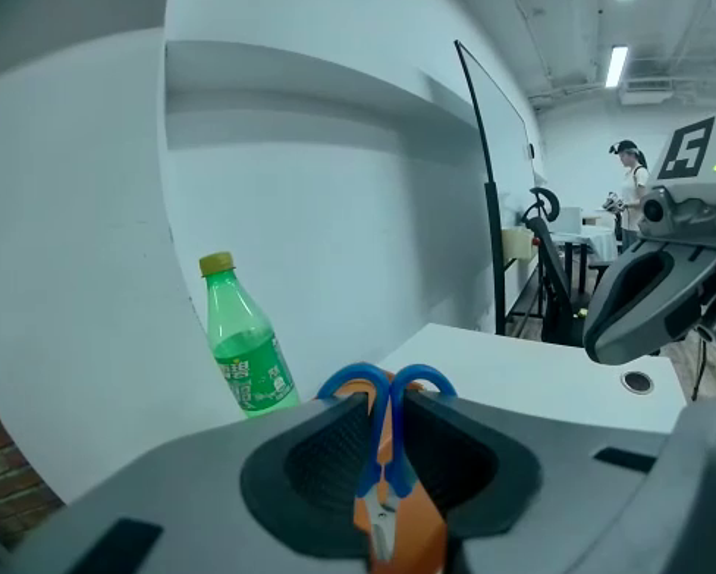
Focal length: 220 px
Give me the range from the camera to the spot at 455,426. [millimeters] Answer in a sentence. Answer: The spot at 455,426 lies at roughly 64 mm from the camera.
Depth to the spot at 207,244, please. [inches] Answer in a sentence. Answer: The range from the camera to the spot at 207,244 is 16.7 in.
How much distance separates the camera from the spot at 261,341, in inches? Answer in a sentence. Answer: The spot at 261,341 appears at a camera distance of 7.5 in.
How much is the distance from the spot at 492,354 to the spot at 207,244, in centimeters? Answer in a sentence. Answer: Between the spot at 492,354 and the spot at 207,244, the distance is 65.4 cm.
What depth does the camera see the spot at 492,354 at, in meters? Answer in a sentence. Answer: The spot at 492,354 is at a depth of 0.418 m.
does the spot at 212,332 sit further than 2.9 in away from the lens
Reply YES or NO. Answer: YES
